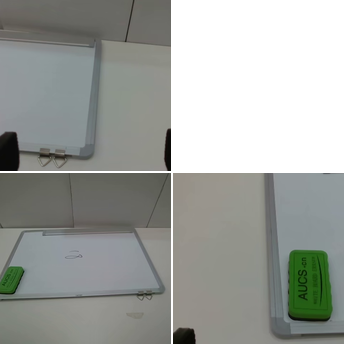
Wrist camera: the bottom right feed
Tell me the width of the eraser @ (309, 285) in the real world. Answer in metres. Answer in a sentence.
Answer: The width of the eraser @ (309, 285) is 0.058 metres.
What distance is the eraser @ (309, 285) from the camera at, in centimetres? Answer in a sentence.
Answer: The camera sees the eraser @ (309, 285) at a depth of 40.4 centimetres.
